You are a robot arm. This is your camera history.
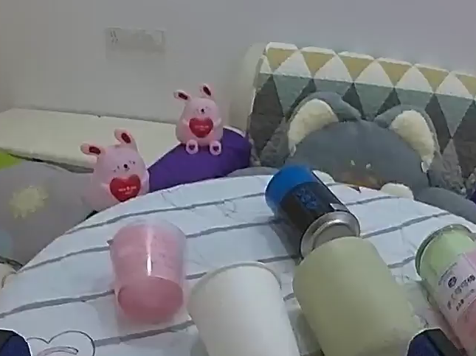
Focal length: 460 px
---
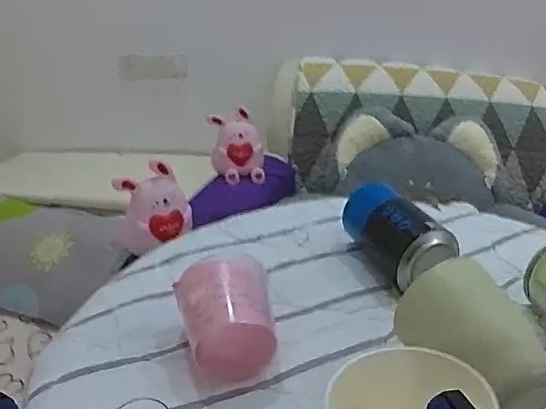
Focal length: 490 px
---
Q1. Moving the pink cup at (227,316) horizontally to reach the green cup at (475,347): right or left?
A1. right

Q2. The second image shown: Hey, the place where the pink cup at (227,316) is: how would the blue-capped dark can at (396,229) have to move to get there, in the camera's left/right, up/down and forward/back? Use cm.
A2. left: 14.2 centimeters, down: 5.9 centimeters and back: 8.3 centimeters

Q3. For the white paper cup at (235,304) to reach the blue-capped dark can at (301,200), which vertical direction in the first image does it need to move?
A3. up

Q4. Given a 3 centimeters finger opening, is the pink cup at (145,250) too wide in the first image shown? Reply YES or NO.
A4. YES

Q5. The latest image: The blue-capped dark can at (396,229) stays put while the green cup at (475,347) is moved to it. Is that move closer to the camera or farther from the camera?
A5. farther

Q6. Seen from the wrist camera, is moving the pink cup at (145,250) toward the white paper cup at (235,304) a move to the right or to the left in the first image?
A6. right

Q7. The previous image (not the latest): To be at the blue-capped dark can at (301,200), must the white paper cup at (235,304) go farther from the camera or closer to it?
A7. farther

